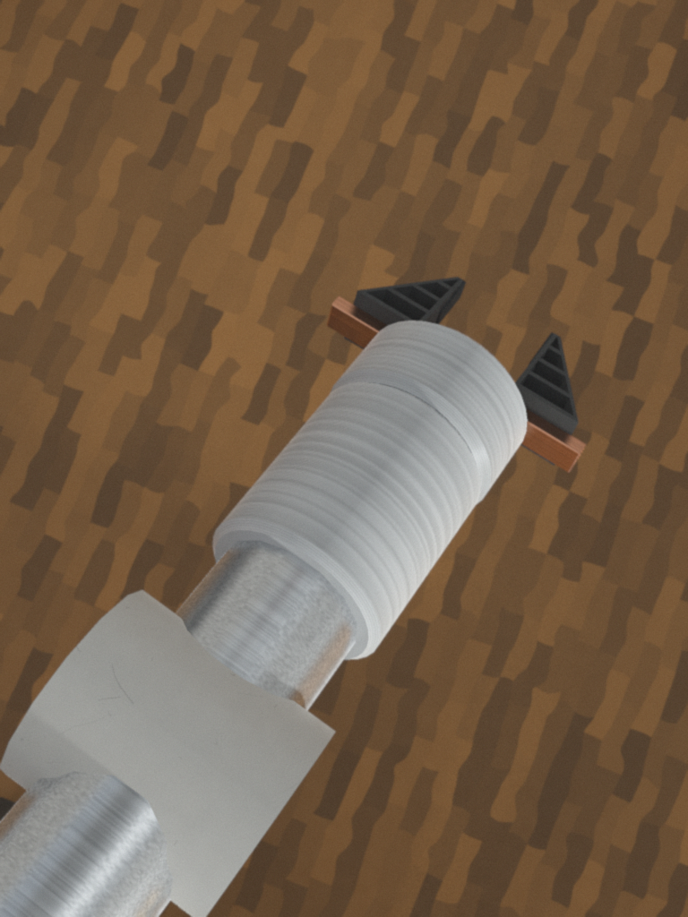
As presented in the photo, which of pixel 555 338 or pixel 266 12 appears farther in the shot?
pixel 266 12

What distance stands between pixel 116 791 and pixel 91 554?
1031 mm

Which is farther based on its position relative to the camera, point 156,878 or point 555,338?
point 555,338

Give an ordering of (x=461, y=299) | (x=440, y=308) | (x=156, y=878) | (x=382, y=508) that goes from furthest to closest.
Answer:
(x=461, y=299), (x=440, y=308), (x=382, y=508), (x=156, y=878)

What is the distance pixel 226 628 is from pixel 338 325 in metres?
0.162

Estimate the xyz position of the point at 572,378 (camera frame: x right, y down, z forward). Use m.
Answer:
(0.252, -0.088, 1.427)

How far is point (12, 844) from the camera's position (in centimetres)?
37.1

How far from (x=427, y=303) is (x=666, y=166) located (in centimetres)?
103.4

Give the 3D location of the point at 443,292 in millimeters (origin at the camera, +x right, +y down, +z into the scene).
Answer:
(41, -69, 539)

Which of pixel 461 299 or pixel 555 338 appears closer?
pixel 555 338

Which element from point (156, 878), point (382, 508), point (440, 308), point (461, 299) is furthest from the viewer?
point (461, 299)

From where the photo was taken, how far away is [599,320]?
1.440 meters

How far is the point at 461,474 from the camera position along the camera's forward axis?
1.533 feet

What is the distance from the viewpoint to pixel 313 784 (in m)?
1.346

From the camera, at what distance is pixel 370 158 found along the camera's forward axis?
4.840 feet

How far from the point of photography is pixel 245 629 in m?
0.414

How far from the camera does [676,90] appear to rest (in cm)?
149.1

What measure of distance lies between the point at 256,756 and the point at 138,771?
35mm

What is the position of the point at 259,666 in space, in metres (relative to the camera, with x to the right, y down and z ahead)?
(-0.027, 0.066, 0.410)

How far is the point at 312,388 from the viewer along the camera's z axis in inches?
56.10

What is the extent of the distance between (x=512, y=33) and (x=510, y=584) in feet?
2.095

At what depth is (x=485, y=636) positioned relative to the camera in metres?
1.374

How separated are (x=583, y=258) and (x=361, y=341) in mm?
978
